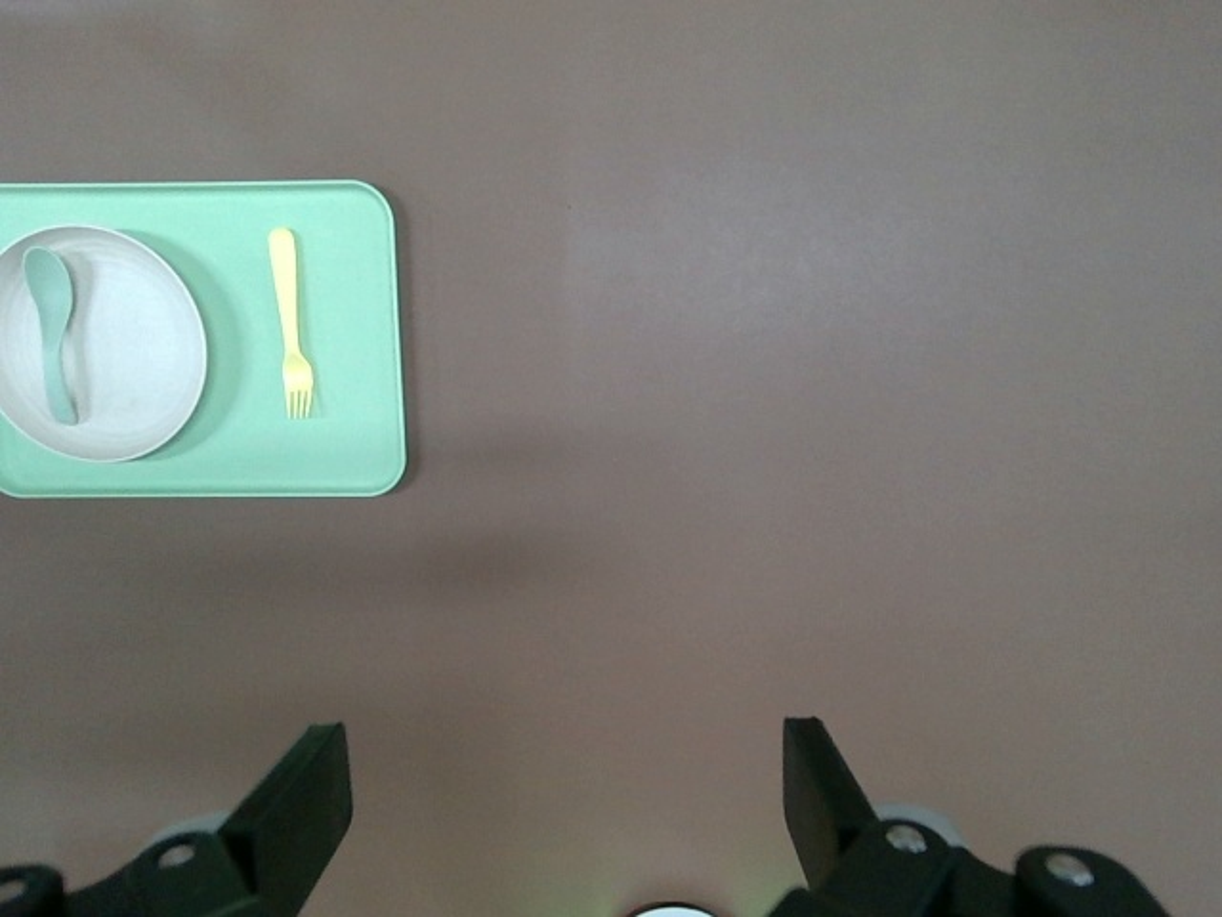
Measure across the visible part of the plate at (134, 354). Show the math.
True size ≈ 19.7 cm
Opposite edges: (103, 230), (103, 461)
Size in pixels = 461 − 230 = 231 px
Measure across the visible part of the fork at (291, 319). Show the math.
True size ≈ 16.0 cm
Opposite edges: (282, 227), (302, 417)
Size in pixels = √((302 − 282)² + (417 − 227)²) = 191 px
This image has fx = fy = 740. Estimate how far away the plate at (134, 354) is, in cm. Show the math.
Depth = focal length × true size / size in pixels = 740 × 19.7 / 231 = 63.1 cm
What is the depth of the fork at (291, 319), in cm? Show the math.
Depth = focal length × true size / size in pixels = 740 × 16.0 / 191 = 62.0 cm
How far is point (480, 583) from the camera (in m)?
0.665
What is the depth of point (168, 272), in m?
0.619
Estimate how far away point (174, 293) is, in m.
0.624
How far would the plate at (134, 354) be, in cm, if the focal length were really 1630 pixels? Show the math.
Depth = focal length × true size / size in pixels = 1630 × 19.7 / 231 = 139.0 cm
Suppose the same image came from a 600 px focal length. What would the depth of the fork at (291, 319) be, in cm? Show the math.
Depth = focal length × true size / size in pixels = 600 × 16.0 / 191 = 50.3 cm
